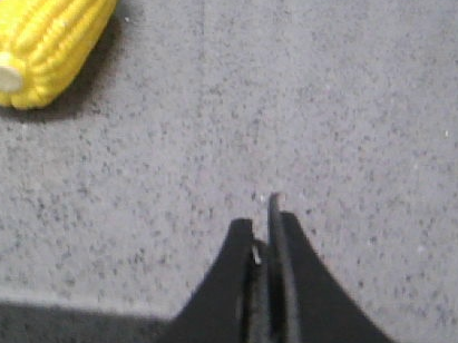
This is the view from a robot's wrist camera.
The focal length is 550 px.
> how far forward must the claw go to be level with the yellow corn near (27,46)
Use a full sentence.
Projected onto the approach axis, the distance from the fingertips to the yellow corn near (27,46) comes to 14.6 centimeters.
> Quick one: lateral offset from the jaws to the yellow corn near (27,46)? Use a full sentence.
I need to move sideways to line up with the yellow corn near (27,46), and the move is 10.8 centimeters left.
